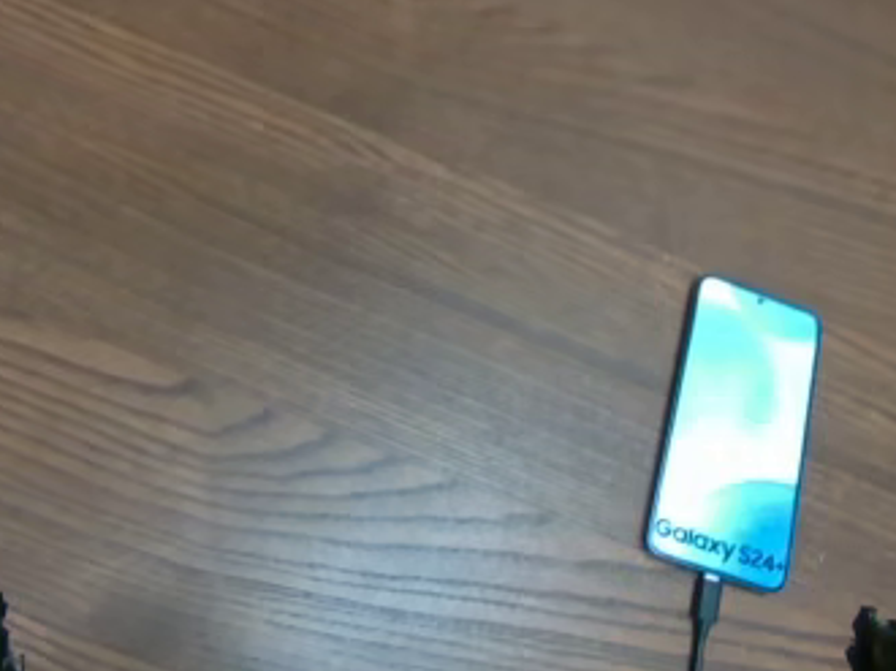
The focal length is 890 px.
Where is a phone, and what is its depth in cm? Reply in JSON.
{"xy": [723, 509], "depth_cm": 44.0}
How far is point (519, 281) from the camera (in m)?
0.465
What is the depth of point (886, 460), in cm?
47.9
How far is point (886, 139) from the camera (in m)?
0.555
